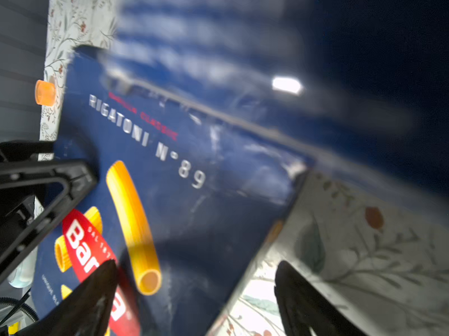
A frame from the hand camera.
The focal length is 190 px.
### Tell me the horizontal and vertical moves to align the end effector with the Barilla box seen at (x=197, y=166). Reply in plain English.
In the wrist camera view, aligning the jaws with the Barilla box takes a move of 1mm left and 53mm up.

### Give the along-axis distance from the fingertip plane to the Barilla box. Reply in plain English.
Ignoring sideways offset, the Barilla box is ahead of the fingertips along the gripper's pointing direction by 7mm.

